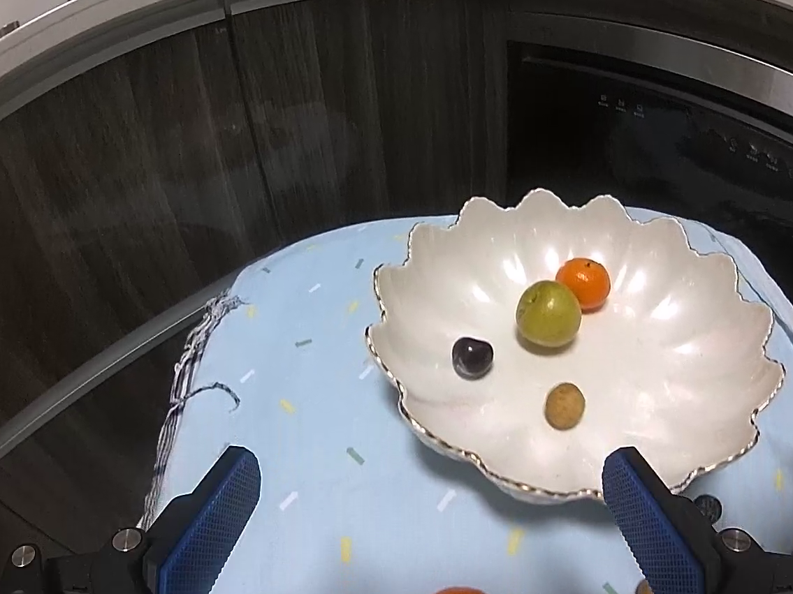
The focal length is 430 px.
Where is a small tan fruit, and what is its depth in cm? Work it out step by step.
Position in the image: (565, 405)
Opposite edges: (564, 382), (564, 431)
Size in the image = 431 - 382 = 49 px
Real size ~ 3.1 cm
Distance from the camera = focal length * real size / size in the image = 430 * 3.1 / 49 = 27.2 cm
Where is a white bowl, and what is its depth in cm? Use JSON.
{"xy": [708, 386], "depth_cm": 25.9}
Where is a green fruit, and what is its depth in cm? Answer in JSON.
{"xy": [548, 314], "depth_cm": 28.7}
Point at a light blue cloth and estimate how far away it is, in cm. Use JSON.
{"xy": [324, 386], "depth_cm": 30.9}
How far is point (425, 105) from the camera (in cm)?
57.3
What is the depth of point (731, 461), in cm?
16.9
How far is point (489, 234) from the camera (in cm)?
36.0
